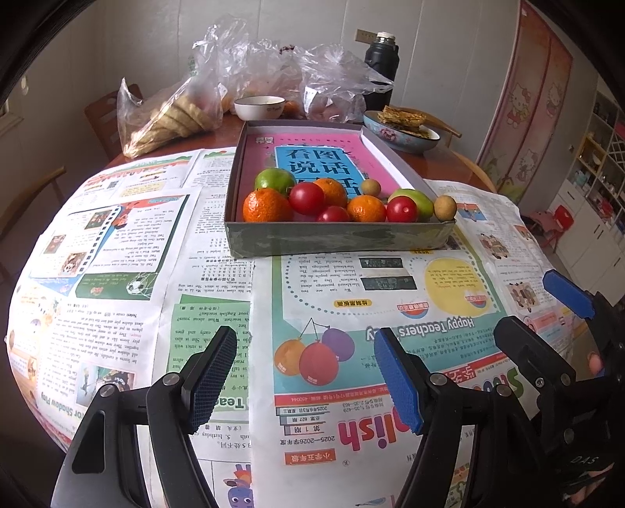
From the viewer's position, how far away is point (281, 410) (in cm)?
13.0

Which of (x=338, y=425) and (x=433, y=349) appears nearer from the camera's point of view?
(x=338, y=425)

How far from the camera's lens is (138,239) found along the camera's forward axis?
21.3cm

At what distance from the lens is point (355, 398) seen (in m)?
0.138

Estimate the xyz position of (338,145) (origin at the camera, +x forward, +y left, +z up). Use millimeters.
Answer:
(383, -55, 213)

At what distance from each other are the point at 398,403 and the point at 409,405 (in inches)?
0.47

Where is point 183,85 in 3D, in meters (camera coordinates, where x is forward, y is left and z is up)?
(0.304, 0.228, 0.333)

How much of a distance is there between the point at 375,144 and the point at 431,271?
0.267m

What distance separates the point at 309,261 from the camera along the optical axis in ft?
0.701

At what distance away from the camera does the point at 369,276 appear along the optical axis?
0.208m

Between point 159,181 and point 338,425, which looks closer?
point 338,425

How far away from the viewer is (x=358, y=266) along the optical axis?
217mm

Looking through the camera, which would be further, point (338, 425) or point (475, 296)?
point (475, 296)

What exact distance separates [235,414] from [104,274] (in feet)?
0.607

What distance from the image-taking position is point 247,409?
0.128m

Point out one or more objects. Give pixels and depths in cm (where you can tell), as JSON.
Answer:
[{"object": "black thermos", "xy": [382, 65]}, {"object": "shallow grey box", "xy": [336, 238], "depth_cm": 20.6}, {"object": "white bowl", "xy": [259, 106], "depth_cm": 40.6}]

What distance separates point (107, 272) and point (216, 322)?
139 mm

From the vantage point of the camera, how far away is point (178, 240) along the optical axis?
21.7cm
